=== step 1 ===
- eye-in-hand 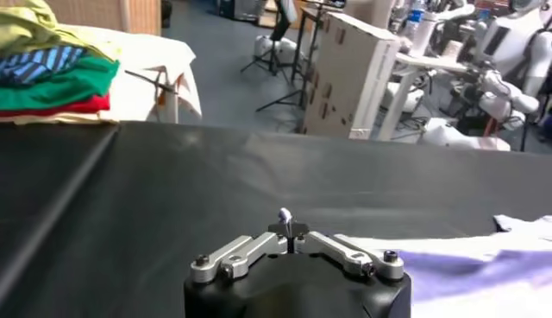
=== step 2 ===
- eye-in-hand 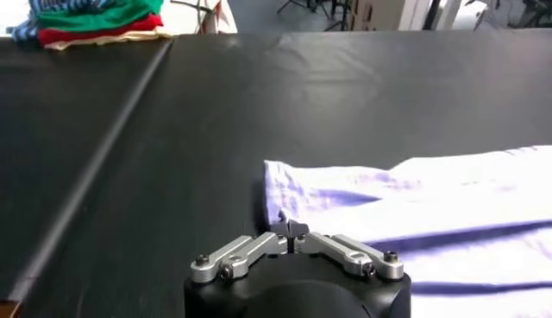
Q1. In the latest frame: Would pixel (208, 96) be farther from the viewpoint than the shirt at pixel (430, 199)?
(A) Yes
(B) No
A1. A

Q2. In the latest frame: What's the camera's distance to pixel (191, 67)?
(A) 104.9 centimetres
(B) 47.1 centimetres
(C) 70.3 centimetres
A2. B

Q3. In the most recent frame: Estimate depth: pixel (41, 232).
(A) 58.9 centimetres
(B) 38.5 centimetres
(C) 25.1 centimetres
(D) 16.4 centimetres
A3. C

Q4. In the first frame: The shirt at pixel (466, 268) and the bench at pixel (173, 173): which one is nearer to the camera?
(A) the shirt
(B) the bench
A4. A

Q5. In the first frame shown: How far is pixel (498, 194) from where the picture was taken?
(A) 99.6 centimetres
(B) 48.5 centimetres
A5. B

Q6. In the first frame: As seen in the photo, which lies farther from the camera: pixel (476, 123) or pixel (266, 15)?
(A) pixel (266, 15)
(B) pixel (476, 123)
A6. A

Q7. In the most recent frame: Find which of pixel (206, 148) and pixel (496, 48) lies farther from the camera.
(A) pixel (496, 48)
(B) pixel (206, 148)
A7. A

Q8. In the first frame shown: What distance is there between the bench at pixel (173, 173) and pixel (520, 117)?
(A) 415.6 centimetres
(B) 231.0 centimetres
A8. B

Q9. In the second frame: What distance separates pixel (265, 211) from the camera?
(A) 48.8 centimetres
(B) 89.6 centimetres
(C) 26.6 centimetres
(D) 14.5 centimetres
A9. C

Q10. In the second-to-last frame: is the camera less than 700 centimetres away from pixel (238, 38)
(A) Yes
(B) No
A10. A

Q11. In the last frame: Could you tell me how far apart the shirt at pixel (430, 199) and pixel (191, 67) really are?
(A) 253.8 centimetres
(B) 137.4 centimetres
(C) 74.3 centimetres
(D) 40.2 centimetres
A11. D

